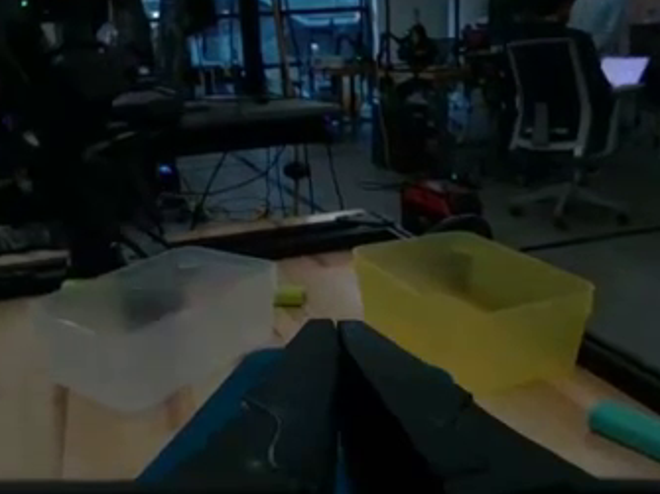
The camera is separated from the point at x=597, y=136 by 3.61 m.
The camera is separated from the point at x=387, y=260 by 0.61 m.
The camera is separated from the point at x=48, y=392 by 0.49 m.
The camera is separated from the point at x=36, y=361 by 0.54 m.
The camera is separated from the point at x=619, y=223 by 3.71 m.
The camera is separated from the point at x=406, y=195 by 3.26 m.
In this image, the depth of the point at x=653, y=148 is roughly 4.59 m.
